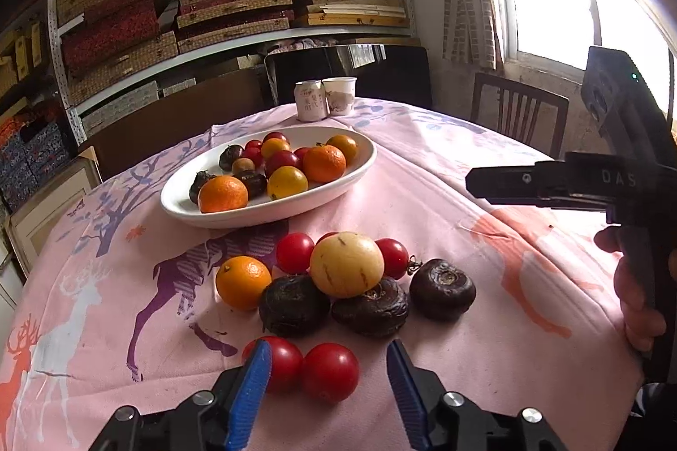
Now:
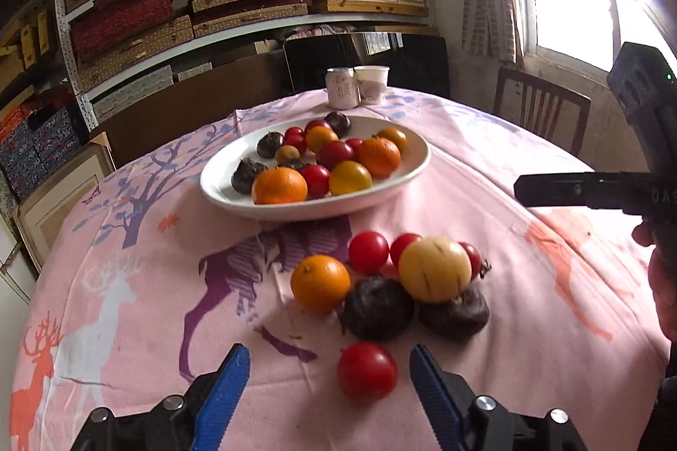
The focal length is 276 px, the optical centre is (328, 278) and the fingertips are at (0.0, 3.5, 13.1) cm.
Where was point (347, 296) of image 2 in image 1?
[263, 293]
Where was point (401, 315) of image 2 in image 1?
[313, 311]
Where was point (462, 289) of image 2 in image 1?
[372, 284]
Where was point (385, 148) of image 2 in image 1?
[328, 155]
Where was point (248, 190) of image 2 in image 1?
[196, 200]
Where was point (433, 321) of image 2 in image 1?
[341, 316]
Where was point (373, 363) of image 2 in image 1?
[278, 356]
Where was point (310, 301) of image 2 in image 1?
[229, 297]
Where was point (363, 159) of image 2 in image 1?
[308, 166]
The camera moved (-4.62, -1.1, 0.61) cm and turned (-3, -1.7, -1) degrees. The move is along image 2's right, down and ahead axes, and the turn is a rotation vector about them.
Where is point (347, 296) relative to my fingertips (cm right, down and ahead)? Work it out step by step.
Match in image 1: (263, 293)
Lens distortion: small
Without the rotation = (263, 293) rotated by (3, 1.7, 1) degrees = (272, 277)
Shift in x = 272 - 347 = -75 px
Pixels from centre = 272 - 328 = -56 px
Depth = (focal length * move right - pixels from centre * move ahead) / shift = (276 * (-4.62) - (-56) * 0.61) / (-75) = (-1275.12 - (-34.16)) / (-75) = -1240.96 / (-75) = 16.5 cm
Right of the camera = (x - centre x) * depth / focal length = (347 - 328) * 16.5 / 276 = 1.1 cm
Down from the camera = (y - centre y) * depth / focal length = (296 - 278) * 16.5 / 276 = 1.1 cm
Offset = (right, down, depth) - fingertips = (1.1, 1.1, 16.5) - (0.0, 3.5, 13.1) = (1.1, -2.4, 3.4) cm
Is that point where the fingertips would close? no
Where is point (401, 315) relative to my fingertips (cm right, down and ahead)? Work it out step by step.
Match in image 1: (313, 311)
Lens distortion: small
Without the rotation = (313, 311) rotated by (3, 1.7, 1) degrees = (321, 296)
Shift in x = 321 - 401 = -80 px
Pixels from centre = 321 - 328 = -7 px
Depth = (focal length * move right - pixels from centre * move ahead) / shift = (276 * (-4.62) - (-7) * 0.61) / (-80) = (-1275.12 - (-4.27)) / (-80) = -1270.85 / (-80) = 15.9 cm
Right of the camera = (x - centre x) * depth / focal length = (401 - 328) * 15.9 / 276 = 4.2 cm
Down from the camera = (y - centre y) * depth / focal length = (315 - 278) * 15.9 / 276 = 2.1 cm
Offset = (right, down, depth) - fingertips = (4.2, 2.1, 15.9) - (0.0, 3.5, 13.1) = (4.2, -1.4, 2.8) cm
Is that point where the fingertips would close? no
